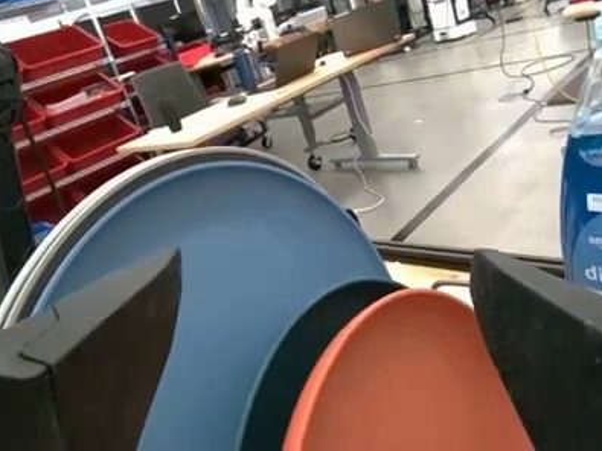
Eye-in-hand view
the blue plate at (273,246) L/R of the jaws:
left
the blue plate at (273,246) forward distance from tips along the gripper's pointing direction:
19.6 centimeters
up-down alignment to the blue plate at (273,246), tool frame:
10.2 centimeters down
